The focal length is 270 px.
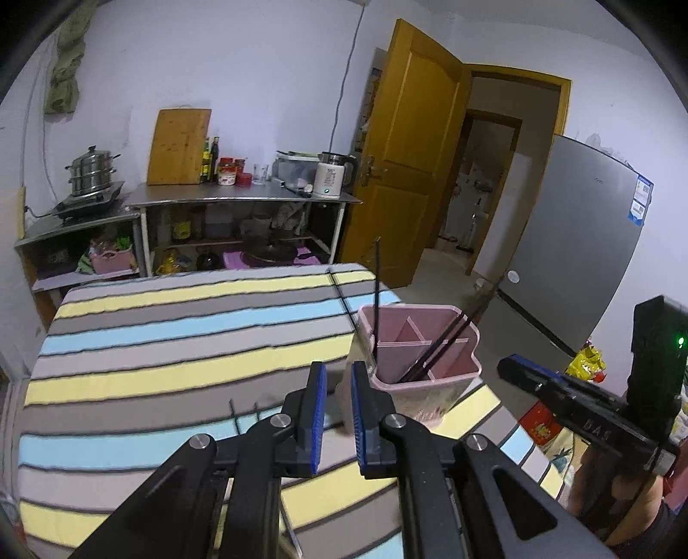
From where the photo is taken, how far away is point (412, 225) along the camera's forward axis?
1.881 meters

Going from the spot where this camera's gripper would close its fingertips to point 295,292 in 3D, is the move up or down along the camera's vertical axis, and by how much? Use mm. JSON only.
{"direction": "up", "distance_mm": 51}

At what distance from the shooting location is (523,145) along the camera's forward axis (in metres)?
1.943

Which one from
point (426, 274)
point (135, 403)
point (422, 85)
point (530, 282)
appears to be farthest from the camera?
point (426, 274)

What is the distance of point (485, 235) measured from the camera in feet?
8.853

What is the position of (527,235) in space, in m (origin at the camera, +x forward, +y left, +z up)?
(0.880, -0.781, 0.270)

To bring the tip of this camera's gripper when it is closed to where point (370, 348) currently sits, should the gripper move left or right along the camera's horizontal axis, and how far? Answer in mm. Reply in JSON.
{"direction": "right", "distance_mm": 29}

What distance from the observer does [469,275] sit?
2.938 meters

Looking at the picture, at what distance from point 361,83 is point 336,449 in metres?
1.971

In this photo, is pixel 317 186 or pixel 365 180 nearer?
pixel 317 186

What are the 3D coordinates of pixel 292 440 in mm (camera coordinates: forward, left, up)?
(75, 15, -44)

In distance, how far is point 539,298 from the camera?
34.28 inches

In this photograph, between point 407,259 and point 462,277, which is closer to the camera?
point 407,259

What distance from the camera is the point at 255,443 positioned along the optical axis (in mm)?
67

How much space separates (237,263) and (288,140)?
2.706ft

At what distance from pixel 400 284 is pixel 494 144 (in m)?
2.417

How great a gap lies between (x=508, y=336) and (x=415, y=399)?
1013 millimetres

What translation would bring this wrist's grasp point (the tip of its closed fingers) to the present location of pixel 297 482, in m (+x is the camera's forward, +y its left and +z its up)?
(0.104, 0.046, -0.162)

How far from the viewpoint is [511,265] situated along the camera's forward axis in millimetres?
970

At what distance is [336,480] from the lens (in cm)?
24.4

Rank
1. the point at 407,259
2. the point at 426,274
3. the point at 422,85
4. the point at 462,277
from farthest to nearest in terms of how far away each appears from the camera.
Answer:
the point at 462,277 > the point at 426,274 > the point at 407,259 > the point at 422,85

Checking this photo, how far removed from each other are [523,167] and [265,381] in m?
3.073

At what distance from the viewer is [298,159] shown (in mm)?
1283

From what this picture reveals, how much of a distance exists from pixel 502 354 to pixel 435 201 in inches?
51.38

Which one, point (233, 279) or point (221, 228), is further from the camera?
point (221, 228)

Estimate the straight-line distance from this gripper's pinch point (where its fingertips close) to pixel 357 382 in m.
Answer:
0.030

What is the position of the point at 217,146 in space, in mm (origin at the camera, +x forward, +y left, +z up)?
(1177, 687, 859)
